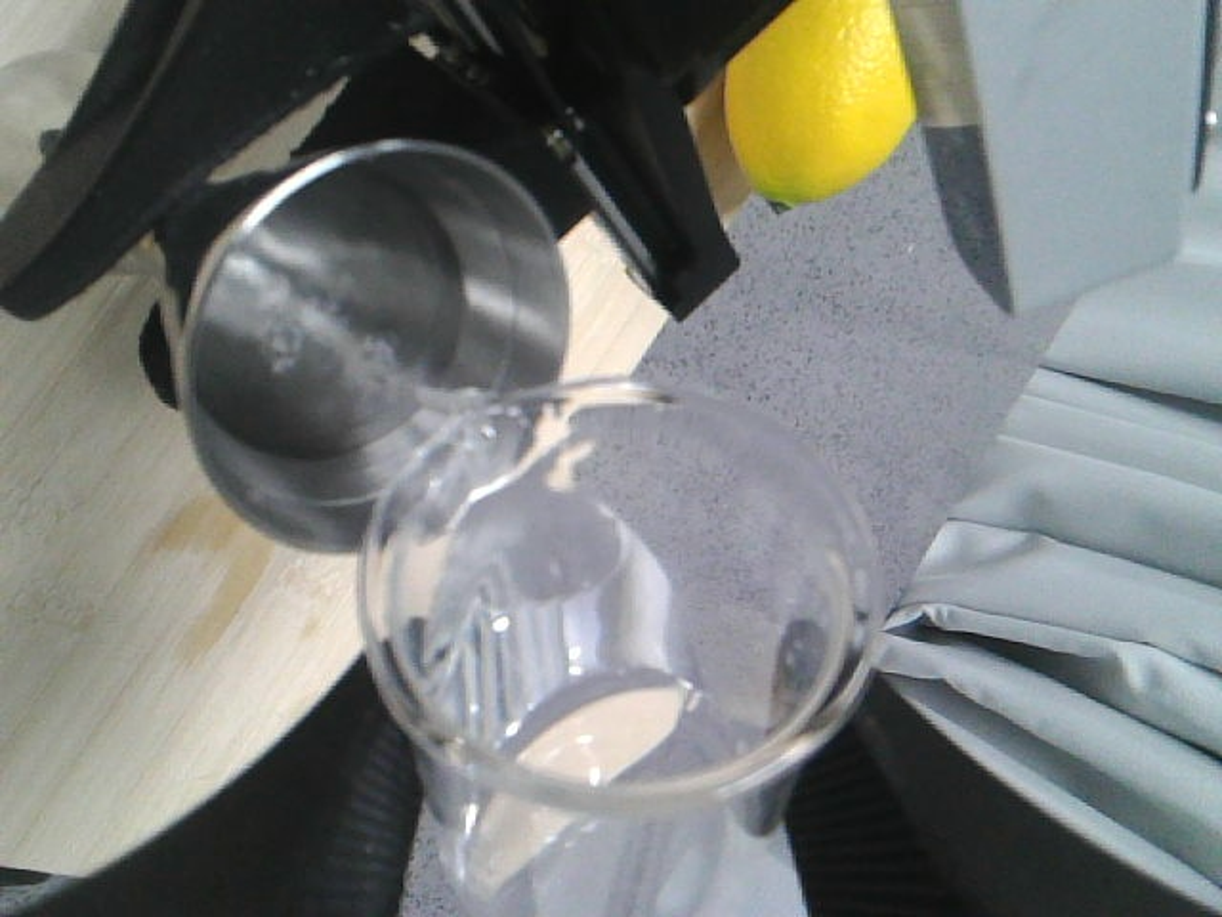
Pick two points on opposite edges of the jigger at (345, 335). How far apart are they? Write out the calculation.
Actual span ~ 4.6 cm
Endpoints: (198, 459), (523, 186)
Span in the image = sqrt((523 - 198)**2 + (459 - 186)**2) = 424 px
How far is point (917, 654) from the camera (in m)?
0.57
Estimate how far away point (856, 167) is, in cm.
30.0
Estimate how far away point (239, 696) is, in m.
0.28
